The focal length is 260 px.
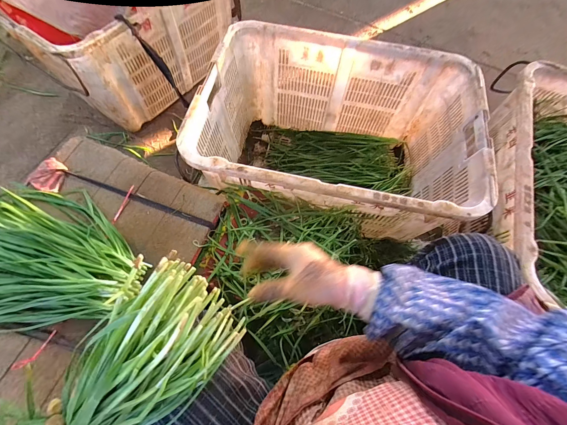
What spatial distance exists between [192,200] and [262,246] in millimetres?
264

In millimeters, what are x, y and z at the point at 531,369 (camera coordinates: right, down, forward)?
(210, 134, 223)

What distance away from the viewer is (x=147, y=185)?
0.561m

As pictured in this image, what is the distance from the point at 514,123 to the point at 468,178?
23.0cm

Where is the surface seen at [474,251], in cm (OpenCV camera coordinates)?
(30.9, 6.3, 42.4)

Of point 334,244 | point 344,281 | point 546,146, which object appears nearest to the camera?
point 344,281

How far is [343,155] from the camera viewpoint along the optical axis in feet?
3.097

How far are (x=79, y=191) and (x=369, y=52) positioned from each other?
31.15 inches

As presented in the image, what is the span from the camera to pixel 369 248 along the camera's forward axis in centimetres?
78.0

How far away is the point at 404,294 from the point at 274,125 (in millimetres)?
871

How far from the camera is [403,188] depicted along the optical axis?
0.895m

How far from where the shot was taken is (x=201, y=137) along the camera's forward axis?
0.651 metres

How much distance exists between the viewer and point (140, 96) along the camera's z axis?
0.910m

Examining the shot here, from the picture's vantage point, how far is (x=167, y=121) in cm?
102.4

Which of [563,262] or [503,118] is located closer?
[563,262]

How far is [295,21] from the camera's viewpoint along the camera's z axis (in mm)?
1315

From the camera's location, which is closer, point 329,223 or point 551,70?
point 329,223

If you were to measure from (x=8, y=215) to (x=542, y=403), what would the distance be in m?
0.765

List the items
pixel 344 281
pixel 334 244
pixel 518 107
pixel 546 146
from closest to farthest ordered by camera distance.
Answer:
pixel 344 281, pixel 334 244, pixel 518 107, pixel 546 146

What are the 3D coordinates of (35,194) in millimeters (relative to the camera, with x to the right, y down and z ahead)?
(-507, -36, 538)

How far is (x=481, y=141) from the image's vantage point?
616 millimetres

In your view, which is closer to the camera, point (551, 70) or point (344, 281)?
point (344, 281)

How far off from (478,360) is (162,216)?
0.543m
